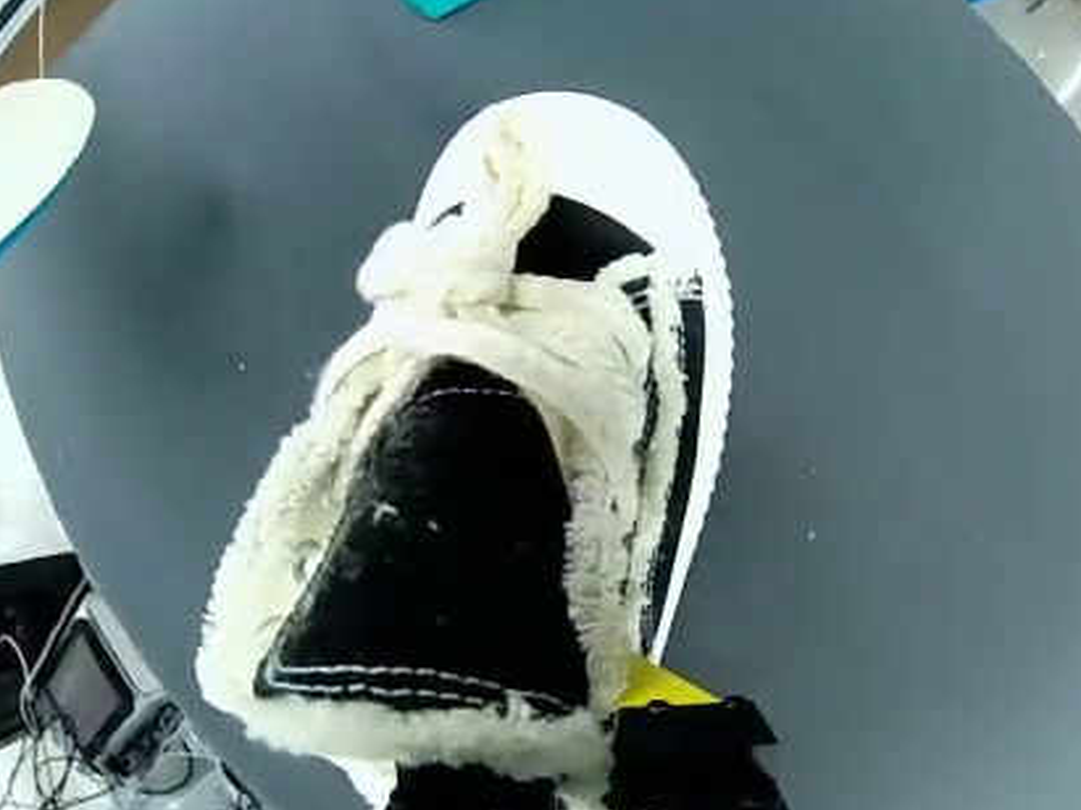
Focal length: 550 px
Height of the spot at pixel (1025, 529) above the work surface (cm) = 0.0
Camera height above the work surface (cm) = 22.5
